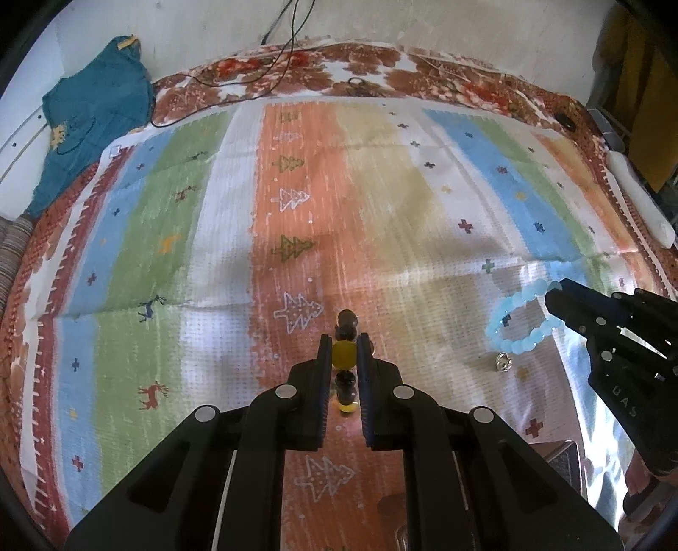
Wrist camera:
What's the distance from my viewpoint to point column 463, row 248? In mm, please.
249 millimeters.
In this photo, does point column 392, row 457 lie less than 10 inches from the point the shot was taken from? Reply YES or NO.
YES.
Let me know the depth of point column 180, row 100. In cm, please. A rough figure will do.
42 centimeters.
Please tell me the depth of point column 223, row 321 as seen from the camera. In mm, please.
200 millimeters.
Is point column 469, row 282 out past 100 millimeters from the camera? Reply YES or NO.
YES.
